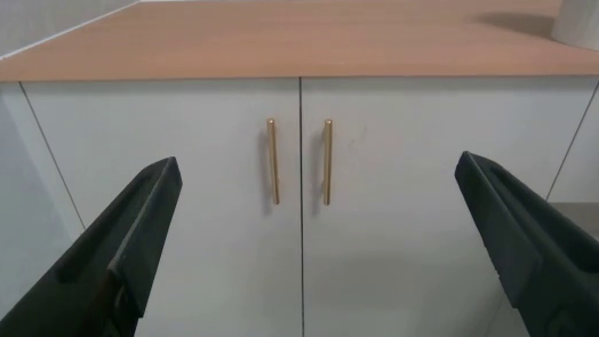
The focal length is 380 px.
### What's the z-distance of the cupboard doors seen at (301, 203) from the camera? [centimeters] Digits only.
60

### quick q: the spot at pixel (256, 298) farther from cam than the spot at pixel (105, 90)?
yes

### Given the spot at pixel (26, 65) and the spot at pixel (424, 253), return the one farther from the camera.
spot at pixel (424, 253)

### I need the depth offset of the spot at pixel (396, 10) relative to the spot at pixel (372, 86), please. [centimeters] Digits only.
27

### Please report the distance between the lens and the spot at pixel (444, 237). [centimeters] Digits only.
64

